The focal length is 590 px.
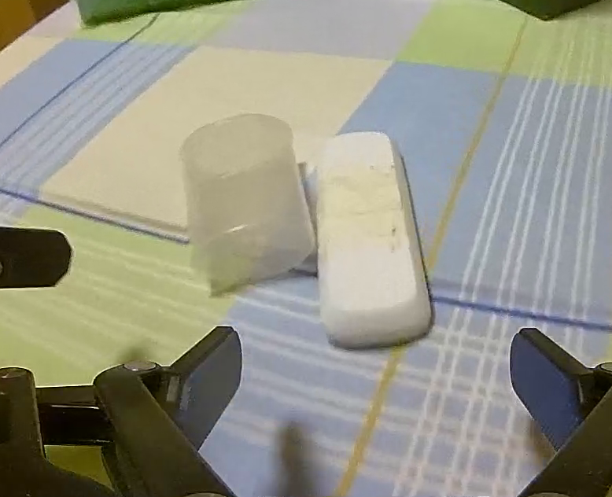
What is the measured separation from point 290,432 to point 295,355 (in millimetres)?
31

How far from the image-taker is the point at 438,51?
354 mm

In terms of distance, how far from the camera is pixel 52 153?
33.3cm

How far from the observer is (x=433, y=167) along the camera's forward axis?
27.4cm

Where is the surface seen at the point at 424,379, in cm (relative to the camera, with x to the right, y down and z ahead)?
(4.0, 4.6, 19.8)

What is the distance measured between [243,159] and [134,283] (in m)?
0.074

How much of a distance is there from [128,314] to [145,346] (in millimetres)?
20

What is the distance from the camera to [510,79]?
32.1 centimetres

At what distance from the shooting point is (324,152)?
269 mm

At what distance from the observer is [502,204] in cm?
25.1

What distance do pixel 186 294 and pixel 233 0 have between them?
0.307 m

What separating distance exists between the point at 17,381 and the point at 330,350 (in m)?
0.139

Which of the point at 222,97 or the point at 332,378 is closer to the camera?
the point at 332,378

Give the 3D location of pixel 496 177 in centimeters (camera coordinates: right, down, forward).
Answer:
(8.9, -3.3, 26.4)

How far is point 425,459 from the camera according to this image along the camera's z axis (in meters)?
0.176

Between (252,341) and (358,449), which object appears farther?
(252,341)

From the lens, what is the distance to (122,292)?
247 mm

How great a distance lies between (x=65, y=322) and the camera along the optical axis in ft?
0.782

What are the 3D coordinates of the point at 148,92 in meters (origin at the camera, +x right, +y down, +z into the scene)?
(-0.104, -0.099, 0.366)

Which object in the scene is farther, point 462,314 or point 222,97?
point 222,97

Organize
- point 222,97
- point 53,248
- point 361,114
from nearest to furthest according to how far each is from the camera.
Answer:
point 53,248
point 361,114
point 222,97

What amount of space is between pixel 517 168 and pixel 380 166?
0.228 feet

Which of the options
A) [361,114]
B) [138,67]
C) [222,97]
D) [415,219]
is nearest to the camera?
[415,219]
